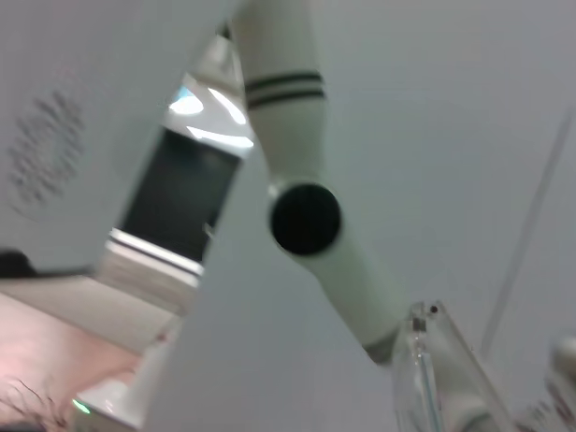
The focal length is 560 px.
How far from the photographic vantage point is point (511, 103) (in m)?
0.747

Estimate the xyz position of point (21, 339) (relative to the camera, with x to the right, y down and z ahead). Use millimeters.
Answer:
(-1437, 671, 3116)

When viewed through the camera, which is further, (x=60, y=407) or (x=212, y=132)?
(x=212, y=132)

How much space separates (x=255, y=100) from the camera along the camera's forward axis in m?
0.455

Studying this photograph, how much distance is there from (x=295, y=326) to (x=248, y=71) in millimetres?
399

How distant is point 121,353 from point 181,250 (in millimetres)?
893

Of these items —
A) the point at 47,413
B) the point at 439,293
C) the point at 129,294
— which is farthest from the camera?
the point at 129,294

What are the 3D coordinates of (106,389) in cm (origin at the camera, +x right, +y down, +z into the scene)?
(-63.5, 60.7, 200.6)

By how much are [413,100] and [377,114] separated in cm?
5.2

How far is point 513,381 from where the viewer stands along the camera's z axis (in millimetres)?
711

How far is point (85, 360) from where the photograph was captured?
10.224 feet

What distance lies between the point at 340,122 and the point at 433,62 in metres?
0.149

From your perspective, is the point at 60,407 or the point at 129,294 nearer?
the point at 60,407

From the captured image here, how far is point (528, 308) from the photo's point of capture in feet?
2.353

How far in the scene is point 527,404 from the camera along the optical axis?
2.315 feet

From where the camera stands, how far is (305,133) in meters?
0.450

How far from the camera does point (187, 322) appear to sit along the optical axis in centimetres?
77.7

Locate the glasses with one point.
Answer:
(432, 367)
